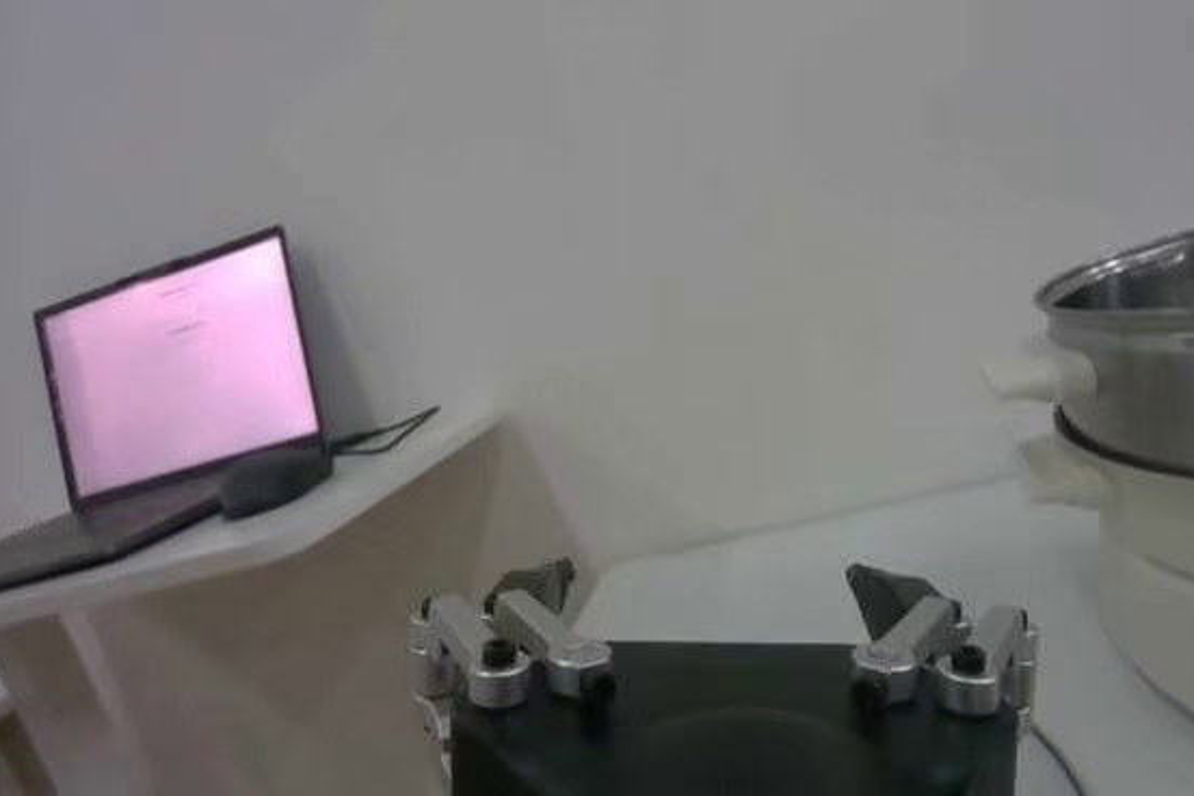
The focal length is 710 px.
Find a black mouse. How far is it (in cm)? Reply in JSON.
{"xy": [273, 476], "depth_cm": 56.9}
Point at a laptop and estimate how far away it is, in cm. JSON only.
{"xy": [171, 349], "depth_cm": 78.7}
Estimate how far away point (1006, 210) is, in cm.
65.4
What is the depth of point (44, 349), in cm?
82.7
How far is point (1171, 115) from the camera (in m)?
0.615
